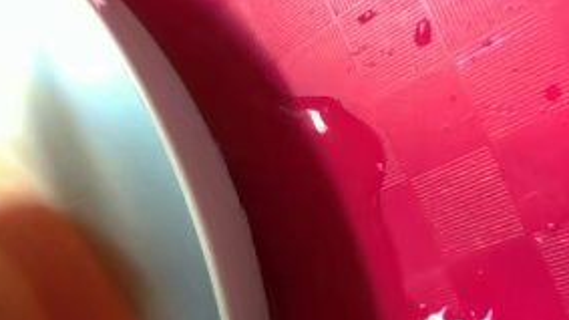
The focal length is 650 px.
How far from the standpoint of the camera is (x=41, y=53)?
129mm

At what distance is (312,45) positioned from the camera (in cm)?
9.9

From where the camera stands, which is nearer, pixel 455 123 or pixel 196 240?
pixel 455 123

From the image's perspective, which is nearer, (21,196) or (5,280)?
(5,280)

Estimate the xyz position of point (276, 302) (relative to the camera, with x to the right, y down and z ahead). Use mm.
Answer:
(-1, 25, 110)

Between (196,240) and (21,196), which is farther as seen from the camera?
(21,196)

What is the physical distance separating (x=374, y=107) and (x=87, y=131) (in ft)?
0.192

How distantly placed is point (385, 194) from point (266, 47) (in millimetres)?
29

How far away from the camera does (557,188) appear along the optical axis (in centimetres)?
8.3

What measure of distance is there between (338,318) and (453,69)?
0.139 feet

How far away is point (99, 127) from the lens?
0.122 meters

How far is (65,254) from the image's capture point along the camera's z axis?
127mm

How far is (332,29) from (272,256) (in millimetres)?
38

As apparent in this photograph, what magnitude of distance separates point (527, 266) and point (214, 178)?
0.161 ft

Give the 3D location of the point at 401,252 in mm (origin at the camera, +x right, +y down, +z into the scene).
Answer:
(17, 14, 96)

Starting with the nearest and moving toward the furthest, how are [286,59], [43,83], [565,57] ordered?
[565,57], [286,59], [43,83]

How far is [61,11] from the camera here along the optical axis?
12.3 centimetres

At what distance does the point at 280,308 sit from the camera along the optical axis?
11.0 cm

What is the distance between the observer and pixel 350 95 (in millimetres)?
97

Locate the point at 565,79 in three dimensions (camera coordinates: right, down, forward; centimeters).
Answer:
(3.3, -0.9, 8.1)

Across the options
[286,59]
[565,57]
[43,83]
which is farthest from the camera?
[43,83]

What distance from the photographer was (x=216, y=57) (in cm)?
11.0
